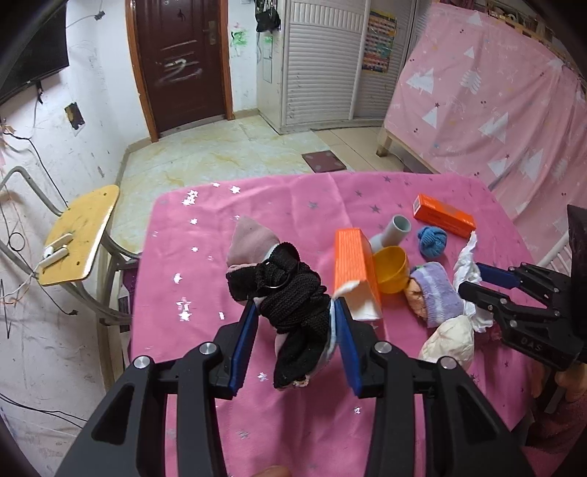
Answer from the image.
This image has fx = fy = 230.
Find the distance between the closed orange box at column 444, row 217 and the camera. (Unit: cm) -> 23.4cm.
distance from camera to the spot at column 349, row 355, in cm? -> 7.9cm.
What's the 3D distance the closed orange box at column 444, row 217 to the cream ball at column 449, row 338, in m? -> 0.167m.
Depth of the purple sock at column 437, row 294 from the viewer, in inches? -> 6.3in.
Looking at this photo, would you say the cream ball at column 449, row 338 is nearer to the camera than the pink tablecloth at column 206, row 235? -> Yes.
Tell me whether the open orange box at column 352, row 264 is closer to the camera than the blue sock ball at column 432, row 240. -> Yes.
